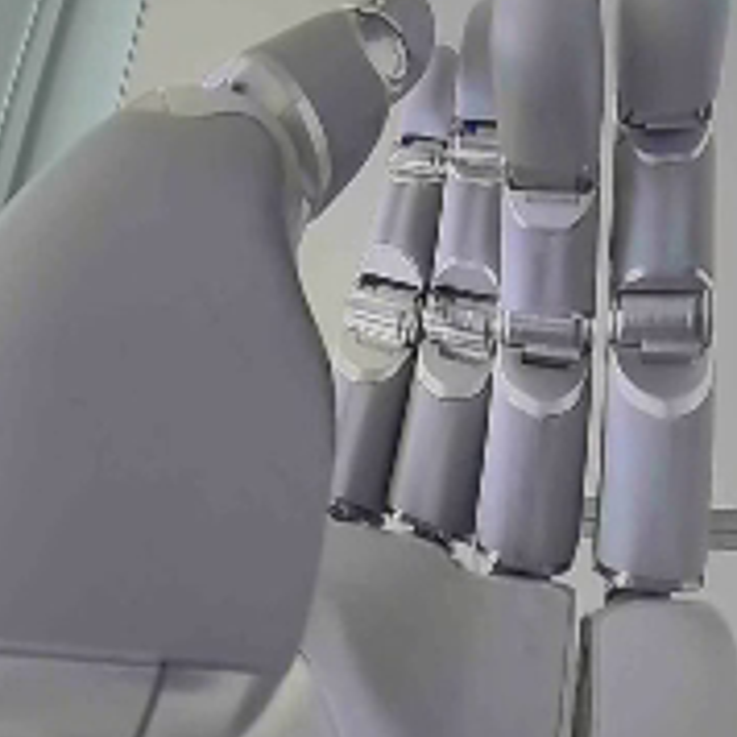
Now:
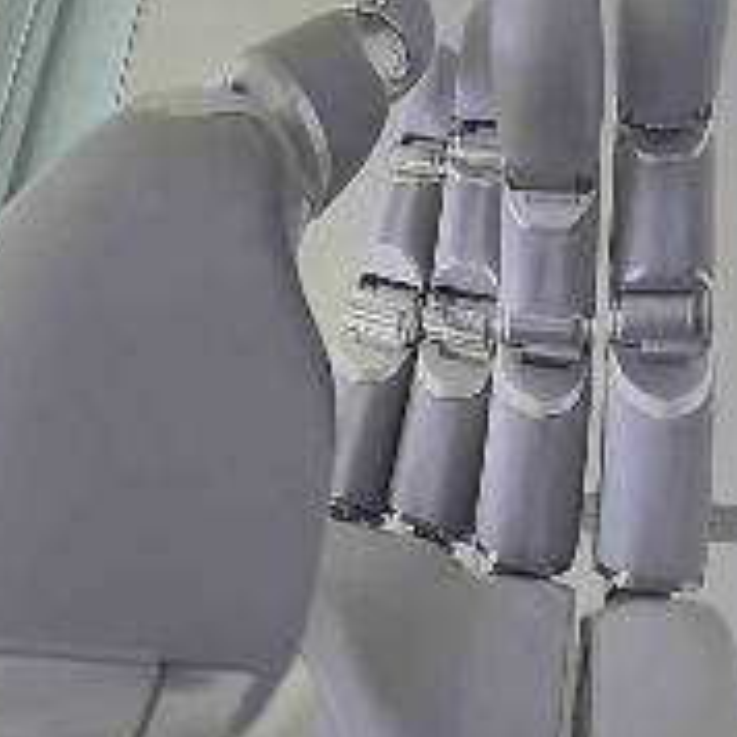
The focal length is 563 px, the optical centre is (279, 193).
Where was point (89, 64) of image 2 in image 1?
[91, 65]
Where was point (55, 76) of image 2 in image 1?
[58, 77]
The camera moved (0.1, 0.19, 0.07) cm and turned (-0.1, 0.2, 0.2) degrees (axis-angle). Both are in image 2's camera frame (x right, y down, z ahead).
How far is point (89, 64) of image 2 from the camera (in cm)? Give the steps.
In image 1: (91, 65)
Lens distortion: too large to triangulate
Estimated depth ≈ 181.6 cm
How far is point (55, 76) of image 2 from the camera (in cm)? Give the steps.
In image 1: (58, 77)
Lens distortion: too large to triangulate
Estimated depth ≈ 186.4 cm
